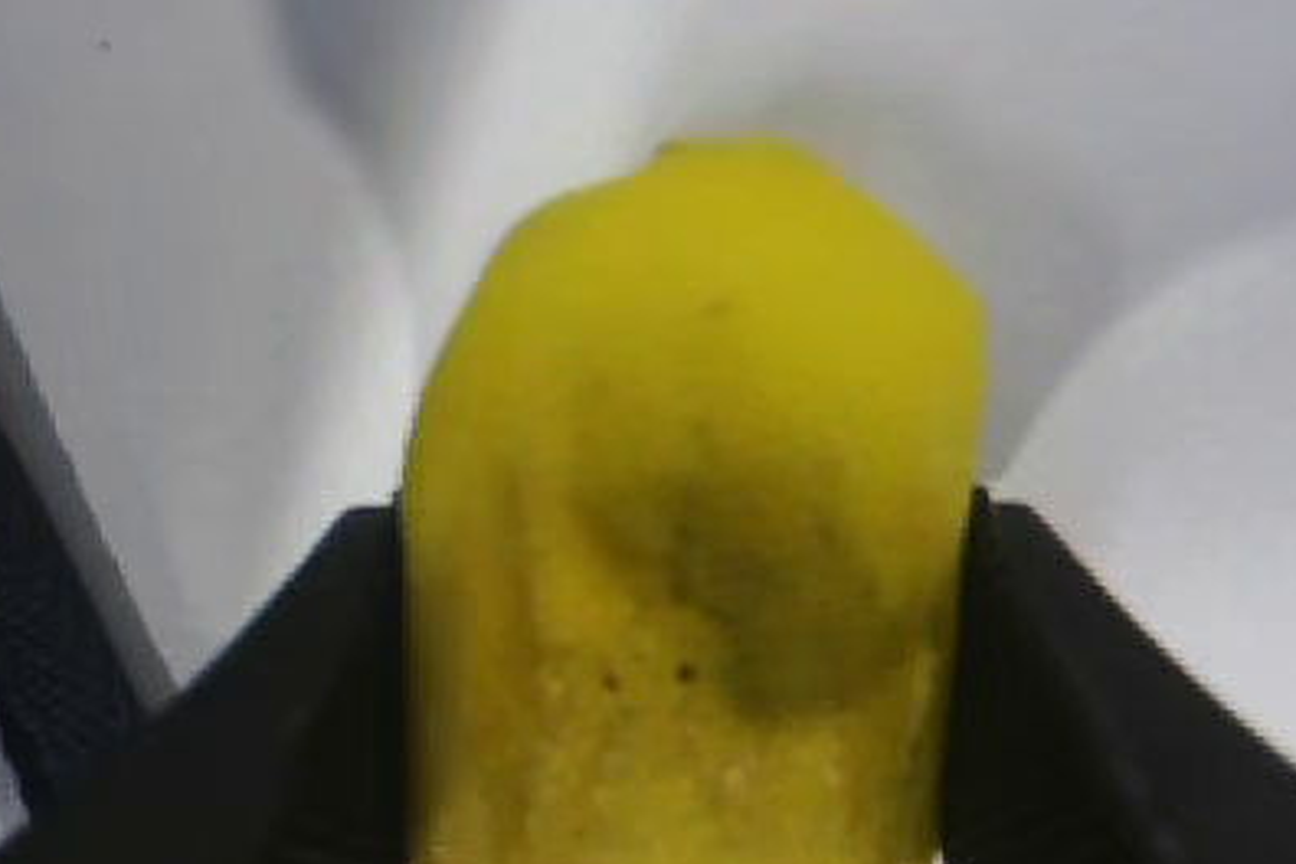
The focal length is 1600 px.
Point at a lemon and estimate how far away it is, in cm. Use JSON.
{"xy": [692, 466], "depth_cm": 10.0}
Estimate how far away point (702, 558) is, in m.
0.100
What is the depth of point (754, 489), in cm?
10.0
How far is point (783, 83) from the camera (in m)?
0.133
